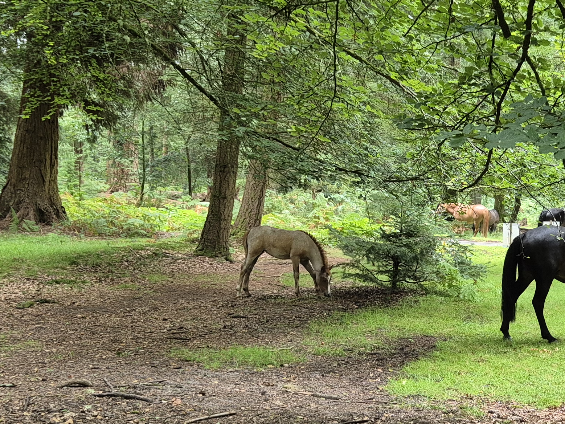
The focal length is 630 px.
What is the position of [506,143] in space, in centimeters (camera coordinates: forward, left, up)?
(293, -110, 34)

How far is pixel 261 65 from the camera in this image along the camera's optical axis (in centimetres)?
897

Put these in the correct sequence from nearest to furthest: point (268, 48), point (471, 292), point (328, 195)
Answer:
point (268, 48)
point (471, 292)
point (328, 195)

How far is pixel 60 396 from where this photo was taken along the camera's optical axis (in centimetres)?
500

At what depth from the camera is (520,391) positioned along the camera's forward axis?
5293mm

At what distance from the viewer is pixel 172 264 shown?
13.5 metres

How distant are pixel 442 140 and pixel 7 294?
8.05 meters

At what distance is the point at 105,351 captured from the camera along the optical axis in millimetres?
6919

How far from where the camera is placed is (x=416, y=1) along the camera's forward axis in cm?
528

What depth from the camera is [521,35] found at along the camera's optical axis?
3.81 m

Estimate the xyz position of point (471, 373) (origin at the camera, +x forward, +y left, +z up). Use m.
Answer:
(6.08, -1.92, -1.64)

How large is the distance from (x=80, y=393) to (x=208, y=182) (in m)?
22.5

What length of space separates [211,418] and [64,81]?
25.5 ft

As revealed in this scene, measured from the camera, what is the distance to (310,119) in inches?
302

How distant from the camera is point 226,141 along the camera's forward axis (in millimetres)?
11667

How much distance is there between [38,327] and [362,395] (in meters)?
4.34

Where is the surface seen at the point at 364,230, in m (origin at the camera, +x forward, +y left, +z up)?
(11.06, -1.49, -0.33)

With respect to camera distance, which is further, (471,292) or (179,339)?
(471,292)

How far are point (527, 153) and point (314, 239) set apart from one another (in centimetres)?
543

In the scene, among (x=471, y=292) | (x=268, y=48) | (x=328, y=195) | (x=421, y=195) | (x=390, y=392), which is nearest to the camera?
(x=390, y=392)

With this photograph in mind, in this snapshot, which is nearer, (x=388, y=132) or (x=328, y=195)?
(x=388, y=132)

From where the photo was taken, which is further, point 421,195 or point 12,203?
point 12,203

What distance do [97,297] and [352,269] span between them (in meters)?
4.53
